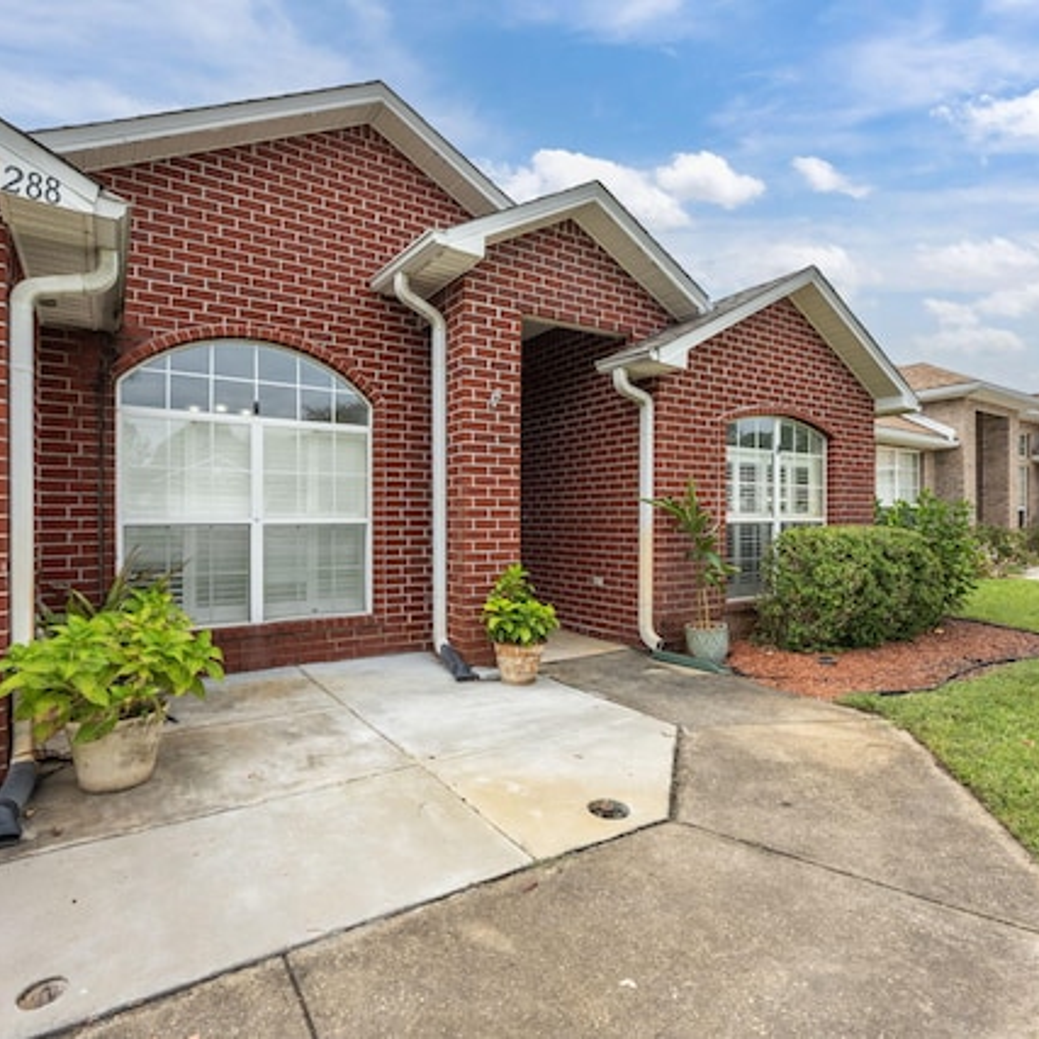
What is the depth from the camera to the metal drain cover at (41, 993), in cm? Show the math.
Edge pixels: (15, 1004), (67, 982)
Actual size across the view ≈ 16.5 cm
Size in the image = √((67 − 15)² + (1004 − 982)²) = 56 px
Focal length ≈ 640 px
Distance from the camera = focal length × actual size / size in the image = 640 × 16.5 / 56 = 188.6 cm
